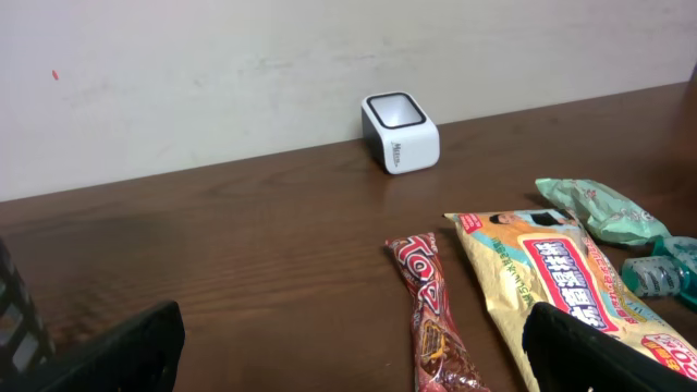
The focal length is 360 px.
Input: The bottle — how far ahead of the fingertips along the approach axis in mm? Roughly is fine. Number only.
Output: 158
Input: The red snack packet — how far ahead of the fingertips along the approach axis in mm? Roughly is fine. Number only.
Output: 89
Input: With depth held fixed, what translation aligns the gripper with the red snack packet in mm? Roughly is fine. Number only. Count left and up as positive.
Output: [-64, -136]
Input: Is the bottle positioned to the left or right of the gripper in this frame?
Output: right
